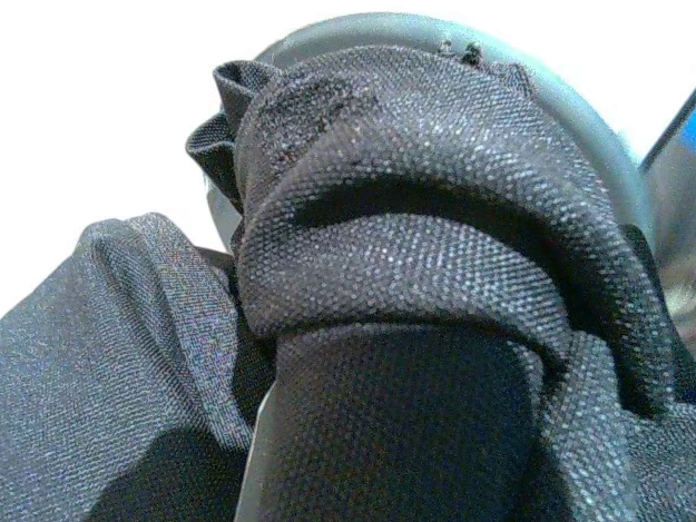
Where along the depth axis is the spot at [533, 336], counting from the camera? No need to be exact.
Estimated at 0.07 m.
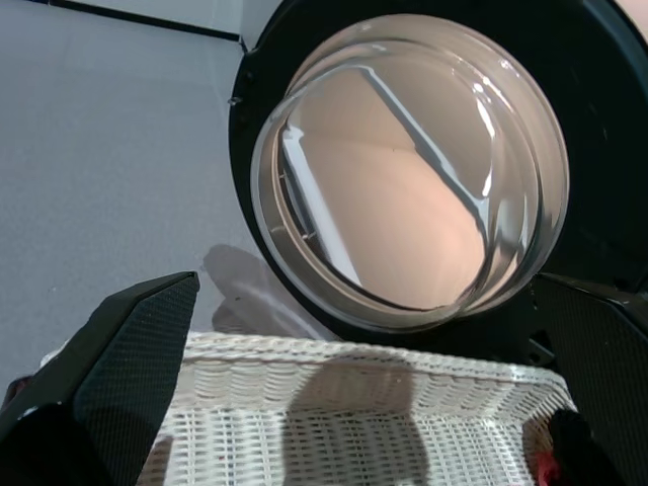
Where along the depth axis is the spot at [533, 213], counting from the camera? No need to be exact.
Estimated at 0.30 m.
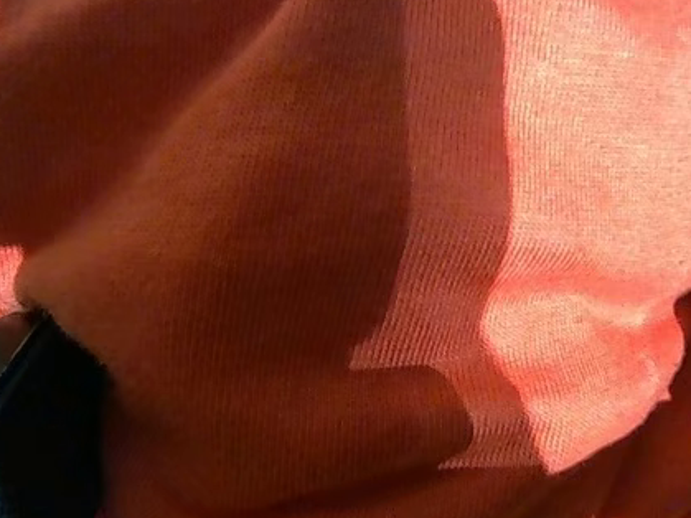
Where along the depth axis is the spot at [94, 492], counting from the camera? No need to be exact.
Estimated at 0.09 m.
